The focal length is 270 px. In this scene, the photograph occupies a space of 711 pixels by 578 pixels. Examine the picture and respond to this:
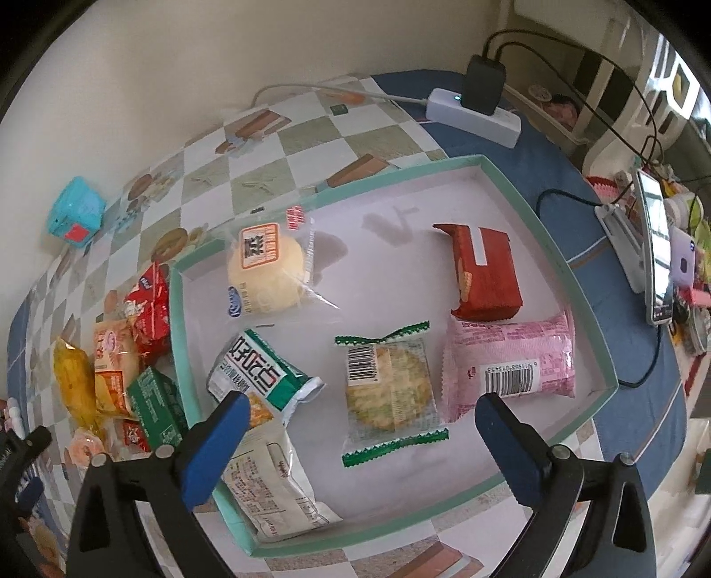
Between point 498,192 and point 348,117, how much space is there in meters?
0.20

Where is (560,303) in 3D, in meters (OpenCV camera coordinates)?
(0.162, -0.009, 0.179)

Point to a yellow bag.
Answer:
(73, 382)

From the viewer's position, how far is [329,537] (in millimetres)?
132

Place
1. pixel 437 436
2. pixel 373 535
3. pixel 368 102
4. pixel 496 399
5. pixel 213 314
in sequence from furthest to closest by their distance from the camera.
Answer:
1. pixel 368 102
2. pixel 213 314
3. pixel 437 436
4. pixel 373 535
5. pixel 496 399

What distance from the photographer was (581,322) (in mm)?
160

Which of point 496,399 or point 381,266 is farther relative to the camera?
point 381,266

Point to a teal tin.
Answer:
(75, 213)

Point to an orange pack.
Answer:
(113, 360)

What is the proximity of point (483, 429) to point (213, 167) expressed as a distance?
1.168ft

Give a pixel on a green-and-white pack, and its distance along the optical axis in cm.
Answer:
(262, 371), 15.4 cm

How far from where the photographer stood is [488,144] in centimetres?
24.5

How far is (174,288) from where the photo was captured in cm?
18.1

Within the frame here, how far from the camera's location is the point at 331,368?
0.588ft

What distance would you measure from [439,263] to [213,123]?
0.38m

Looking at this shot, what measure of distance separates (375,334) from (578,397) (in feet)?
0.56

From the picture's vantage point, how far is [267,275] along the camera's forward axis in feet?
0.50

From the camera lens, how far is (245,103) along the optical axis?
11.18 inches

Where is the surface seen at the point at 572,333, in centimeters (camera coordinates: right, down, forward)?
(14.4, 1.3, 14.4)

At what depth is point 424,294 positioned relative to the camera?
191 millimetres

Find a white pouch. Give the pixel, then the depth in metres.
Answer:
(275, 484), 0.129 metres

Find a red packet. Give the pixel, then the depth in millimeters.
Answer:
(486, 271), 166 millimeters

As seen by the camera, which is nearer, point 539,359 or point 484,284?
point 539,359
